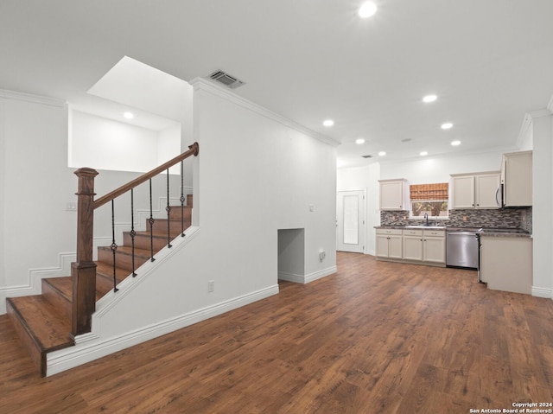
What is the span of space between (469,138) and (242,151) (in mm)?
4810

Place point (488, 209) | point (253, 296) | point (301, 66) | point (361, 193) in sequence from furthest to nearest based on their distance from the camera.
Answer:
point (361, 193)
point (488, 209)
point (253, 296)
point (301, 66)

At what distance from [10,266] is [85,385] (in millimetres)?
2391

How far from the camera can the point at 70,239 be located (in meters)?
3.76

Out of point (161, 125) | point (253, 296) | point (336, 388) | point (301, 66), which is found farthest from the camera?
point (161, 125)

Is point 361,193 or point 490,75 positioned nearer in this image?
point 490,75

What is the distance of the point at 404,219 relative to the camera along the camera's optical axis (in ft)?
25.0

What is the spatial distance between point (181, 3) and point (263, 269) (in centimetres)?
318

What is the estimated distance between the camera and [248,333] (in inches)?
112

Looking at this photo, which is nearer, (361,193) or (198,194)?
(198,194)

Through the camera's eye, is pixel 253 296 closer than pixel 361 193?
Yes

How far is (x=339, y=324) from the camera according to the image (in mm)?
3090

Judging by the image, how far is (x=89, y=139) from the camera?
4414 mm

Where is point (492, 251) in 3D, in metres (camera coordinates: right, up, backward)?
(3.57, -0.73, -4.58)

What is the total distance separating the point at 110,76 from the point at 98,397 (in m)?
3.67

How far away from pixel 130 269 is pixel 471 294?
15.8ft

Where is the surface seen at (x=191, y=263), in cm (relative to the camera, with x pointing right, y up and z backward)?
(-94, -62, -307)

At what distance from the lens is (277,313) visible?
3439 millimetres

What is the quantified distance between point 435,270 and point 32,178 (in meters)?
7.34

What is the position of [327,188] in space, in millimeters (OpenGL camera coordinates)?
(1008, 362, -5543)

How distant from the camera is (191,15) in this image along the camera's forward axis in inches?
85.0

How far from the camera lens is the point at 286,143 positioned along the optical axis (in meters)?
4.54

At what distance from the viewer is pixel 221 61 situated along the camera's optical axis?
9.26 feet
